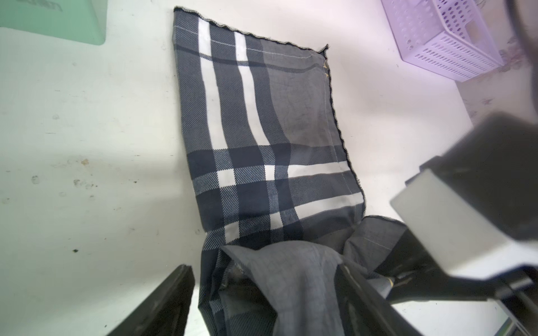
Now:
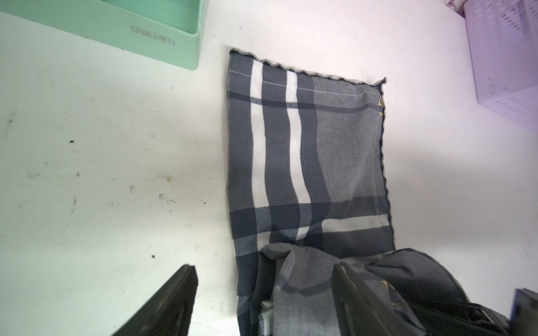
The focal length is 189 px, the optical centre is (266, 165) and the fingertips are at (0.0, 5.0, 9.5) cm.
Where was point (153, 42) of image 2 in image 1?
[32, 10]
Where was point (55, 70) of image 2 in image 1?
out of view
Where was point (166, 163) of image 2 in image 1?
[77, 145]
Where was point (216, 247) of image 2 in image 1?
[158, 227]
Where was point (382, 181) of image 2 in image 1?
[337, 132]
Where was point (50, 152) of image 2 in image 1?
out of view
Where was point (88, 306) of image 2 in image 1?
out of view
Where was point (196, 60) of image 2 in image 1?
[102, 35]
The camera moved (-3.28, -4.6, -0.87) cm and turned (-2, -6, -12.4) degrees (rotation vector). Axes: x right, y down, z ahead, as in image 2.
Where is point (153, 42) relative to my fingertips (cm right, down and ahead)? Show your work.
Same point in image 1: (32, 10)
Lens distortion: small
Corrected for the turn = (32, 10) rotated by (2, 6, 12.4) degrees = (105, -26)
Parallax in y = -26 - 42 = -68 px
Pixels from centre = -26 - 165 = -191 px
Depth = (focal length * move down - pixels from centre * move ahead) / parallax = (189 * (-4.6) - (-191) * (-0.87)) / (-68) = (-869.4 - 166.17) / (-68) = -1035.57 / (-68) = 15.2 cm
Right of the camera: about -9.2 cm
Down from the camera: about -9.3 cm
From the fingertips = (right, down, depth) - fingertips = (-9.2, -9.3, 15.2) - (0.0, 5.0, 9.5) = (-9.2, -14.3, 5.7) cm
Between the fingers? no
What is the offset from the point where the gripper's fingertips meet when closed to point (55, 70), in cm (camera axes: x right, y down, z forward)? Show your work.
Same point in image 1: out of view, so can't triangulate
Estimated depth: about 14.5 cm
Right of the camera: about -16.4 cm
Down from the camera: about -6.9 cm
From the fingertips = (right, down, depth) - fingertips = (-16.4, -6.9, 14.5) - (0.0, 5.0, 9.5) = (-16.4, -11.9, 5.0) cm
Between the fingers? no
